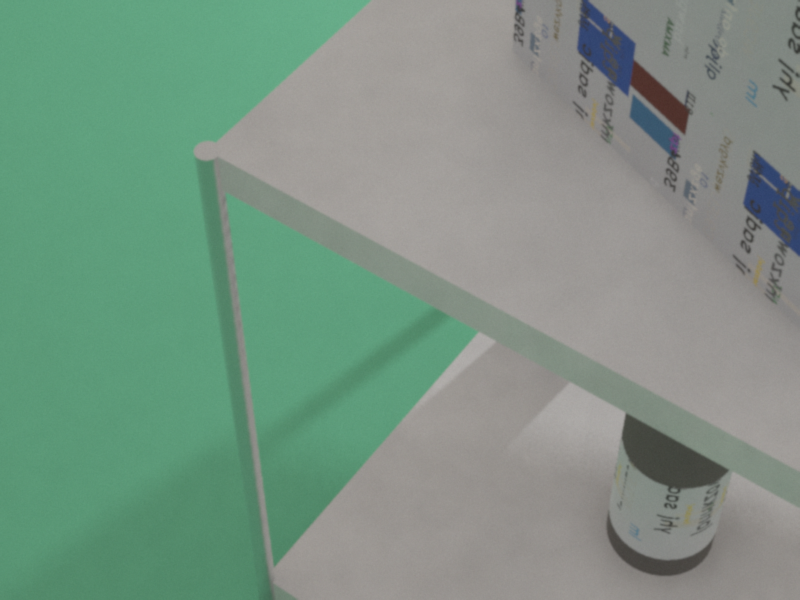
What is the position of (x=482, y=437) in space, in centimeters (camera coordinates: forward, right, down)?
(81.4, 4.1, 6.8)

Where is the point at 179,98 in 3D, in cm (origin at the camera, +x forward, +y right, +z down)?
(98.8, -13.2, -12.0)

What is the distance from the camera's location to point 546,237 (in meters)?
0.521

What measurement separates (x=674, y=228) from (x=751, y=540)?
11.72 inches

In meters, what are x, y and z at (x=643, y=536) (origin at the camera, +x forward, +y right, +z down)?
(0.744, 0.110, 0.106)

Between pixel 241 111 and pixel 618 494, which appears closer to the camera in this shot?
pixel 618 494

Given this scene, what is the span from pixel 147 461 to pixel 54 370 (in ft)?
0.257

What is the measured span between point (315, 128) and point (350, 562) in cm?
28.2

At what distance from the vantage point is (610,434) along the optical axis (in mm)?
814

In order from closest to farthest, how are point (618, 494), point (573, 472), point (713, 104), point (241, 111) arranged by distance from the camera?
point (713, 104)
point (618, 494)
point (573, 472)
point (241, 111)

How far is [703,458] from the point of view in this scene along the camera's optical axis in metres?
0.694

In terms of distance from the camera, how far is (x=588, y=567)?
0.767m

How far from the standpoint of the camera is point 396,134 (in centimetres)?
55.0

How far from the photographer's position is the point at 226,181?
0.551m

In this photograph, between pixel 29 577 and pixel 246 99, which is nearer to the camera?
pixel 29 577

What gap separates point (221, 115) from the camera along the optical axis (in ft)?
3.212

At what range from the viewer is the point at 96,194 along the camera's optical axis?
93.9 cm

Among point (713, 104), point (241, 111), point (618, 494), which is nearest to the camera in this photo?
point (713, 104)

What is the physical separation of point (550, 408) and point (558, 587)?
3.97 inches

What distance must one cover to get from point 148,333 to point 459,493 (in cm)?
19.7

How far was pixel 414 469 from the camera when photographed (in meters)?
0.802
